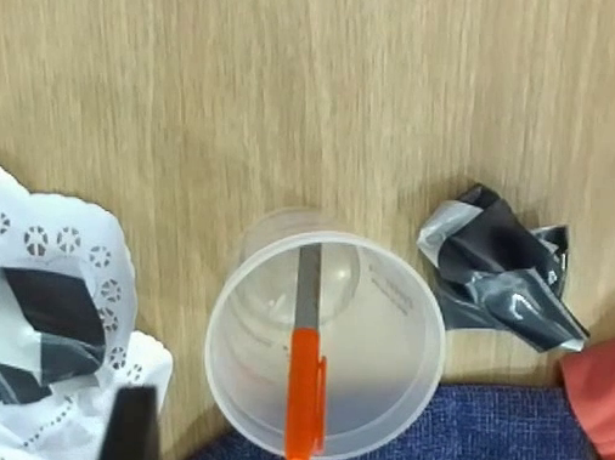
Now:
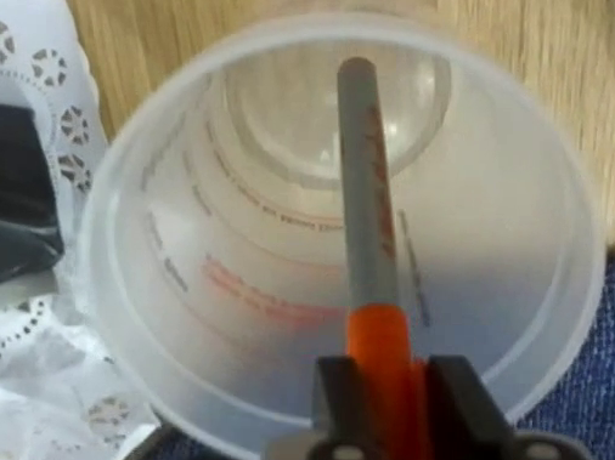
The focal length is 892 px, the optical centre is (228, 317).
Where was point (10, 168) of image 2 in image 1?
[78, 311]
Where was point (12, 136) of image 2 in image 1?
[77, 293]
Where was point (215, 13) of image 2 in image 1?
[200, 232]
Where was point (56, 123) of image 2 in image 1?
[98, 288]
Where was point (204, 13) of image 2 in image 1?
[194, 232]
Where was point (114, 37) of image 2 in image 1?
[140, 242]
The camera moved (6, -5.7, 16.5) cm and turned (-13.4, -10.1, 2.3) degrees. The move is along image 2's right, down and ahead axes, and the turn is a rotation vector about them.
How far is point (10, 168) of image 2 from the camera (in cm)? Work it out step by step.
Match in image 1: (78, 311)
Lens distortion: small
Corrected for the turn = (78, 311) rotated by (13.4, 10.1, -2.3) degrees = (231, 102)
Disparity in x = 231 − 10 = 221 px
Pixels from centre = 231 − 228 = 3 px
Depth = (focal length × move right − pixels from centre × move ahead) ÷ disparity = (892 × 6 − 3 × 16.5) ÷ 221 = (5352 − 49.5) ÷ 221 = 5302.5 ÷ 221 = 24.0 cm
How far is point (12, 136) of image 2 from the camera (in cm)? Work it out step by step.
Match in image 1: (77, 293)
Lens distortion: small
Corrected for the turn = (77, 293) rotated by (13.4, 10.1, -2.3) degrees = (229, 84)
Disparity in x = 229 − 12 = 217 px
Pixels from centre = 229 − 228 = 1 px
Depth = (focal length × move right − pixels from centre × move ahead) ÷ disparity = (892 × 6 − 1 × 16.5) ÷ 217 = (5352 − 16.5) ÷ 217 = 5335.5 ÷ 217 = 24.6 cm
